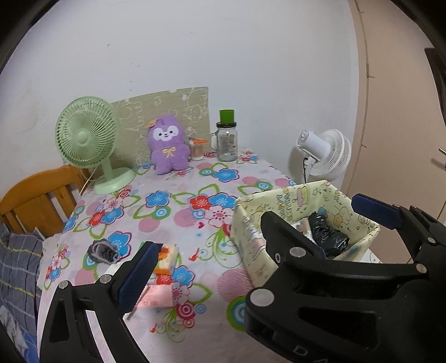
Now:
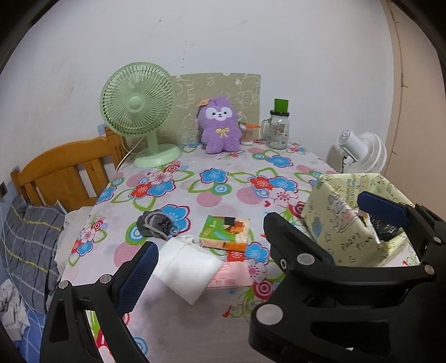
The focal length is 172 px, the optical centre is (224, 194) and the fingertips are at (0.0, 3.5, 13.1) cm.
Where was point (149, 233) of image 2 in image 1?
[98, 260]
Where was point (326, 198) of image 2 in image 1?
[241, 223]
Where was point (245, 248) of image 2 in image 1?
[171, 272]
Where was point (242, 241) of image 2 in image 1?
[164, 267]
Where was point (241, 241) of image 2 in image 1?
[163, 267]
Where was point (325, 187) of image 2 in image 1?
[240, 212]
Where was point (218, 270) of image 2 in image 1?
[145, 293]
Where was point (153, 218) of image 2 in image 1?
[97, 248]
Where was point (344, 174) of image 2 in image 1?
[276, 189]
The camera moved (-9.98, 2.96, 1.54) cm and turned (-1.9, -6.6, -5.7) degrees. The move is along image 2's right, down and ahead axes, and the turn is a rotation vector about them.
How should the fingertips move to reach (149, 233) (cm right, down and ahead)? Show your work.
In image 1: (98, 260)
Lens distortion: too large to triangulate
Depth ≈ 26.1 cm
Right of the camera ≈ -12.5 cm
Down from the camera ≈ 6.4 cm
From the fingertips = (right, down, depth) - fingertips = (-12.5, 6.4, 26.1) - (0.0, 3.5, 13.1) = (-12.5, 2.9, 13.0) cm
Between the fingers? no
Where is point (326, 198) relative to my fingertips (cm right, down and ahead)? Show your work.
In image 1: (241, 223)
Lens distortion: too large to triangulate
Depth ≈ 21.5 cm
Right of the camera ≈ 14.6 cm
Down from the camera ≈ 0.4 cm
From the fingertips = (right, down, depth) - fingertips = (14.6, 0.4, 21.5) - (0.0, 3.5, 13.1) = (14.6, -3.1, 8.4) cm
Between the fingers? no
